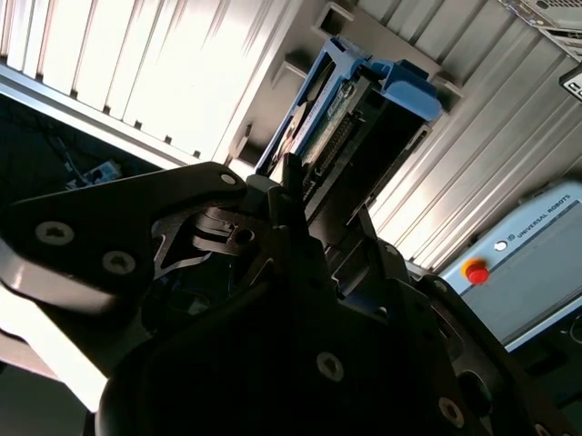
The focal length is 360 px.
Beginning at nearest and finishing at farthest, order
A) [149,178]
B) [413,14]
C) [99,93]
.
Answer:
[149,178] → [413,14] → [99,93]

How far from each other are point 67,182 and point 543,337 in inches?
92.39

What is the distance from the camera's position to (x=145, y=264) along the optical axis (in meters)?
0.072

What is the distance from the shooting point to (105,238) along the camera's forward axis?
0.073 meters

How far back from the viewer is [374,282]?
4.47 inches

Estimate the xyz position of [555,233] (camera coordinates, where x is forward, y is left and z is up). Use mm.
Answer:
(498, -371, -25)

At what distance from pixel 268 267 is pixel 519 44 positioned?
455mm

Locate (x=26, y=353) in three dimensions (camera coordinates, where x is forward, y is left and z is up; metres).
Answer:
(0.078, 0.058, -0.030)

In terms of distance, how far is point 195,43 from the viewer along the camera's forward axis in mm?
400

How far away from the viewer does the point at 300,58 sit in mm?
402

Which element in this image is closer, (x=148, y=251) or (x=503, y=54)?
(x=148, y=251)

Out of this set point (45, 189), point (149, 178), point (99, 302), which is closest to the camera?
point (99, 302)

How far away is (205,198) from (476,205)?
502mm

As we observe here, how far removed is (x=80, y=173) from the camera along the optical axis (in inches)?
54.16

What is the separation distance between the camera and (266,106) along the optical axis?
43.2 cm

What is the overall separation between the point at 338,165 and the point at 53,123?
147.4cm

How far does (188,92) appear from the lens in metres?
0.428

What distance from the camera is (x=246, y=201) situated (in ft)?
0.380

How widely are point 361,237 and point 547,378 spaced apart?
2527 millimetres

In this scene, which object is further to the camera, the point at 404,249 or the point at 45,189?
the point at 45,189

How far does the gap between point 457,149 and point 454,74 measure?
96 mm

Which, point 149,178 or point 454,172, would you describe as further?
point 454,172

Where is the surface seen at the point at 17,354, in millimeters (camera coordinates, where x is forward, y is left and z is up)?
(79, 60, -31)
